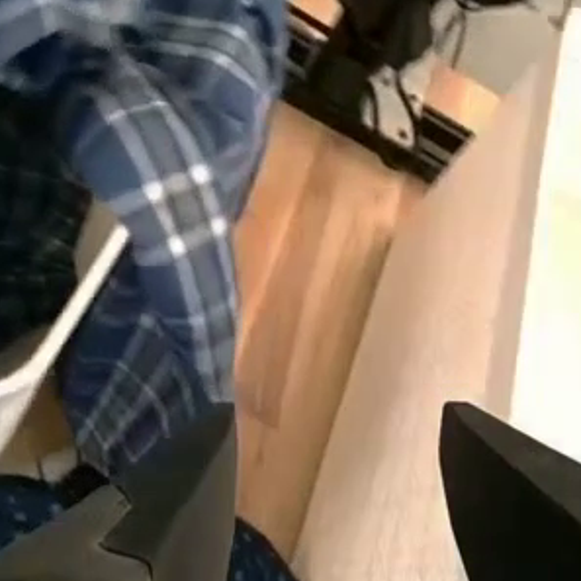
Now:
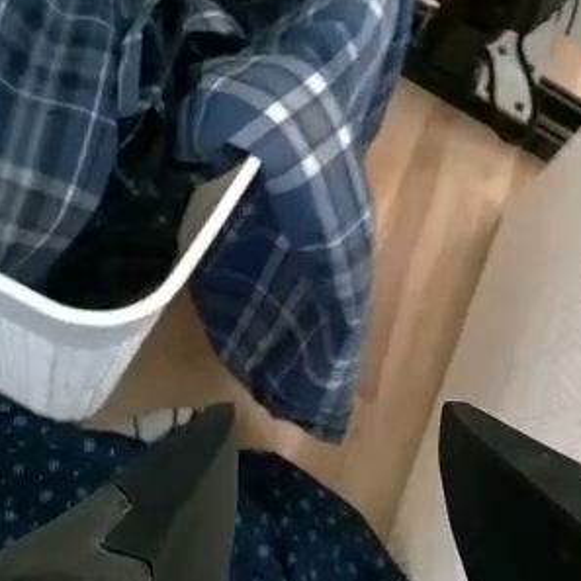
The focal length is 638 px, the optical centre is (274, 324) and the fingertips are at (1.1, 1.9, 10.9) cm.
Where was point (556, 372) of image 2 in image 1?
[431, 398]
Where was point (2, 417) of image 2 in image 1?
out of view
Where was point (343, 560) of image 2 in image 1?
out of view
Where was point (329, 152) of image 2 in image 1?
[198, 237]
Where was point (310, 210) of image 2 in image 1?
[175, 288]
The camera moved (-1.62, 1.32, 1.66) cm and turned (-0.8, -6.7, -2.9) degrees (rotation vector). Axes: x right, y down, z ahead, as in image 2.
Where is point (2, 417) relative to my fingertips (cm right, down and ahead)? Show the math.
In image 1: out of view, so can't triangulate
Estimated depth ~ 26.7 cm
Right of the camera = (x - centre x) * depth / focal length = (2 - 274) * 26.7 / 638 = -11.4 cm
Down from the camera = (y - centre y) * depth / focal length = (417 - 324) * 26.7 / 638 = 3.9 cm
Offset = (right, down, depth) - fingertips = (-11.4, 3.9, 26.7) - (1.1, 1.9, 10.9) = (-12.5, 2.0, 15.8) cm
Between the fingers? no
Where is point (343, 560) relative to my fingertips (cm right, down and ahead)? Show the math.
In image 1: out of view, so can't triangulate
Estimated depth ~ 30.0 cm
Right of the camera = (x - centre x) * depth / focal length = (343 - 274) * 30.0 / 638 = 3.2 cm
Down from the camera = (y - centre y) * depth / focal length = (560 - 324) * 30.0 / 638 = 11.1 cm
Offset = (right, down, depth) - fingertips = (3.2, 11.1, 30.0) - (1.1, 1.9, 10.9) = (2.1, 9.2, 19.1) cm
Between the fingers? no
